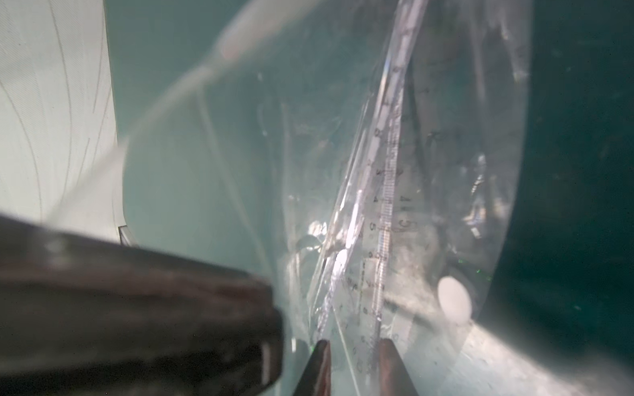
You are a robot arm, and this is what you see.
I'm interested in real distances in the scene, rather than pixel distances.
the point at (484, 123)–the point at (473, 360) distance: 85 millimeters.
the point at (473, 360) distance to camera: 99 millimeters.
d(the point at (393, 181), the point at (485, 394)): 87 millimeters.
the point at (393, 181) range from camera: 117 millimeters.
the point at (484, 123) distance to camera: 87 millimeters.
point-to-point distance the point at (444, 377)–the point at (572, 112): 104 millimeters.
